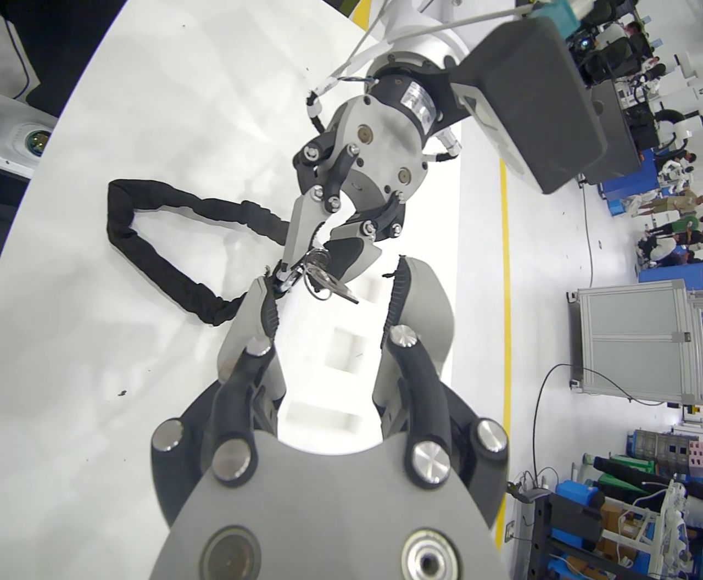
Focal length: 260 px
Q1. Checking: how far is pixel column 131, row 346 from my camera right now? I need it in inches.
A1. ~10.2 inches

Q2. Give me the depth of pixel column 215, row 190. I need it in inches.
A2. ~12.3 inches

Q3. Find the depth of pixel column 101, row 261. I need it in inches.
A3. ~10.0 inches

